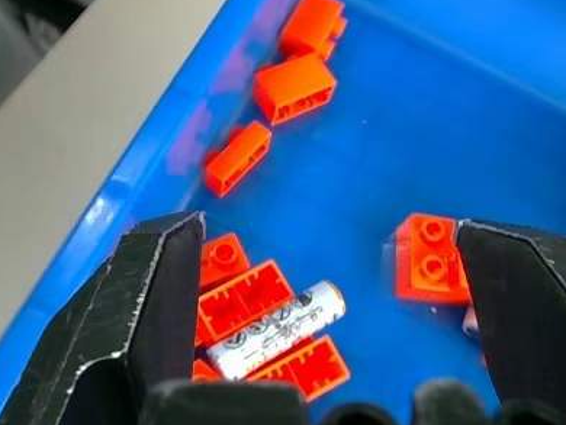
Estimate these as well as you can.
Lengthwise, the battery seen at (273, 321) comes in at around 47 mm.
The battery seen at (273, 321) is roughly 13 mm across.
Measured from the camera, the battery seen at (273, 321) is 189 mm away.
